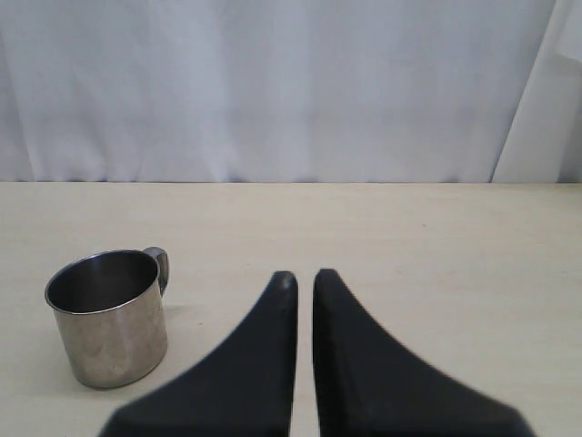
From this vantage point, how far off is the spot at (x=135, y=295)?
Looks like 40.6 cm.

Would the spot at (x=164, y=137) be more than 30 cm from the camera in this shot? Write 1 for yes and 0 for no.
1

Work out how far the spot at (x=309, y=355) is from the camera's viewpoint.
Approximately 39.4 cm.

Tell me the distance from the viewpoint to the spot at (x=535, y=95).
The camera is 66.2 cm from the spot at (x=535, y=95).

